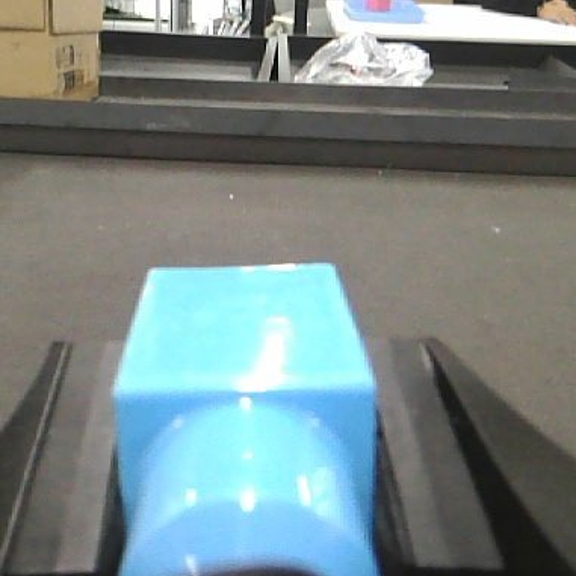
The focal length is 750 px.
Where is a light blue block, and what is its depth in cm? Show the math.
Pixel: (247, 386)
Edges: (117, 423), (375, 421)
Size in the image = sqrt((375 - 117)^2 + (423 - 421)^2) = 258 px
Real size: about 2.9 cm
Distance from the camera = focal length * real size / size in the image = 750 * 2.9 / 258 = 8.4 cm
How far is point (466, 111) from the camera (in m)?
1.122
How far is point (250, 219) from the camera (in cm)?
81.0
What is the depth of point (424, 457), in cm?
8.7
